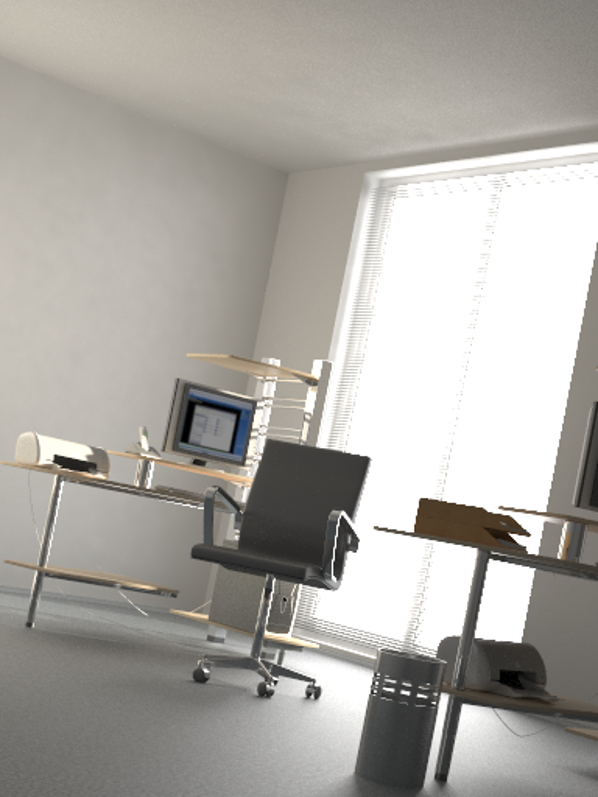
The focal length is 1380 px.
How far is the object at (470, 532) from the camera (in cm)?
443.3
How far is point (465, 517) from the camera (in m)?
4.405
